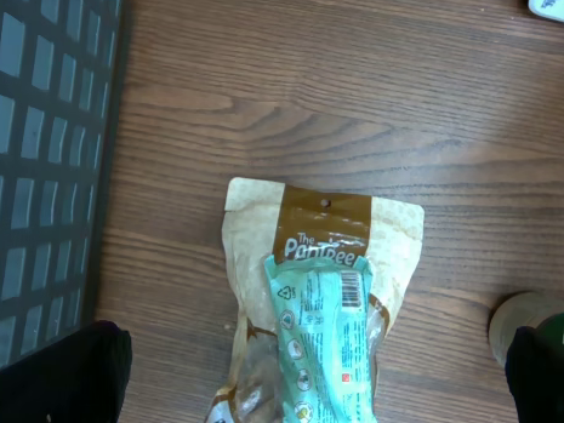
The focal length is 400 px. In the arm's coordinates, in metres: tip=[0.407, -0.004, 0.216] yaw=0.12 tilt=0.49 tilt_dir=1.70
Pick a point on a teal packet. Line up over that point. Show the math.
Teal packet: pixel (319, 289)
Where the gripper would land: (314, 263)
Gap right in the image ≈ 0.004 m
Gap up in the image ≈ -0.016 m
Image right, in the arm's axes = (cos(yaw), sin(yaw)) = (cos(0.12), sin(0.12)) = (0.993, 0.120)
Image up, in the arm's axes = (-sin(yaw), cos(yaw)) = (-0.120, 0.993)
Move = gap right · image right + gap up · image up = 0.004 · (0.993, 0.120) + (-0.016) · (-0.120, 0.993) = (0.006, -0.015) m
Goal = tip + move = (0.407, -0.004) + (0.006, -0.015) = (0.413, -0.019) m
Distance to move = √(0.006² + (-0.015)²) = 0.016 m
Lined up before the move (within 0.02 m)? 0.016 < 0.02, so yes
